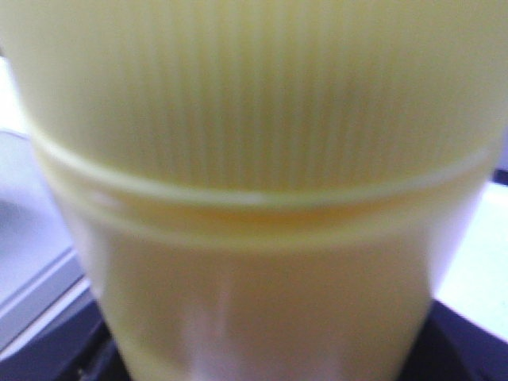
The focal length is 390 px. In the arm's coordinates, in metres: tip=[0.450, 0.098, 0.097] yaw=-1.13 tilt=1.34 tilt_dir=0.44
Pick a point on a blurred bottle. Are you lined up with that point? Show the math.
Blurred bottle: pixel (254, 191)
Spot straight below the gripper: (261, 288)
Offset right in the image: about -0.002 m
Offset up in the image: about 0.022 m
Image right, in the arm's axes = (cos(yaw), sin(yaw)) = (cos(-1.13), sin(-1.13)) = (0.427, -0.904)
Image up, in the arm's axes = (-sin(yaw), cos(yaw)) = (0.904, 0.427)
Move = offset right * image right + offset up * image up = -0.002 * (0.427, -0.904) + 0.022 * (0.904, 0.427) = (0.019, 0.011) m
New position = tip + move = (0.450, 0.098) + (0.019, 0.011) = (0.469, 0.109) m
Distance to move = sqrt(0.019^2 + 0.011^2) = 0.022 m
Lined up (within 0.02 m)? 0.022 >= 0.02, so no
